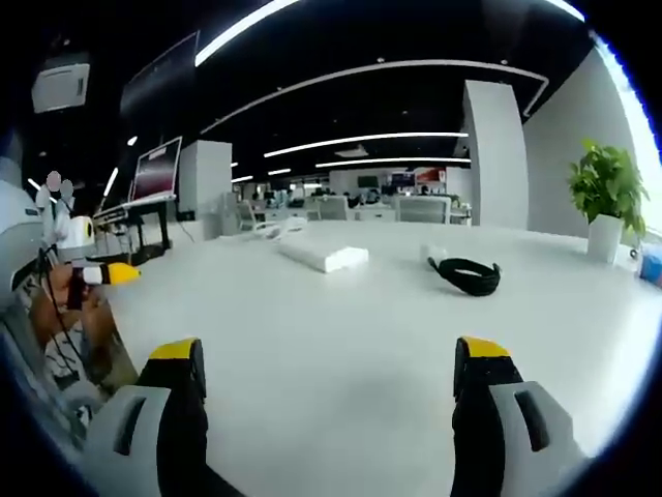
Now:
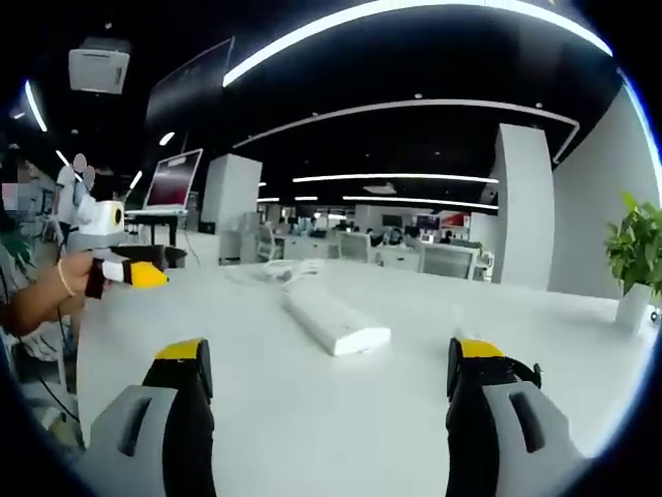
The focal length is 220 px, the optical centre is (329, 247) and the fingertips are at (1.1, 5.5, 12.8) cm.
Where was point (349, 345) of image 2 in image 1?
[336, 262]
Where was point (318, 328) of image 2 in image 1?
[308, 255]
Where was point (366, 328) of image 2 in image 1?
[348, 248]
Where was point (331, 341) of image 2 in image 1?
[321, 260]
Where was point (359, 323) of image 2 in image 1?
[342, 248]
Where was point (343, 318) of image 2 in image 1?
[329, 246]
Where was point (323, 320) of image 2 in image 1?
[311, 248]
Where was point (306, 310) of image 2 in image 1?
[296, 245]
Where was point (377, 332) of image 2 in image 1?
[357, 252]
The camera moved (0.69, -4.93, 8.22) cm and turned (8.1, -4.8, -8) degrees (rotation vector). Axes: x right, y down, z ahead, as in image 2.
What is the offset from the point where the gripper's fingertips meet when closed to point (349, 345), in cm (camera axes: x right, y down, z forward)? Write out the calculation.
In image 1: (336, 262)
Lens distortion: too large to triangulate
Depth by eye ~ 26.5 cm
Right of the camera ~ 2.6 cm
Down from the camera ~ 12.7 cm
From the fingertips = (right, down, depth) - fingertips = (2.6, 12.7, 26.5) - (1.1, 5.5, 12.8) = (1.5, 7.2, 13.7) cm
Between the fingers? no
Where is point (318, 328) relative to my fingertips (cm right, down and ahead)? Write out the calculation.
In image 1: (308, 255)
Lens distortion: too large to triangulate
Depth by eye ~ 30.1 cm
Right of the camera ~ -1.7 cm
Down from the camera ~ 11.7 cm
From the fingertips = (right, down, depth) - fingertips = (-1.7, 11.7, 30.1) - (1.1, 5.5, 12.8) = (-2.8, 6.2, 17.3) cm
Between the fingers? no
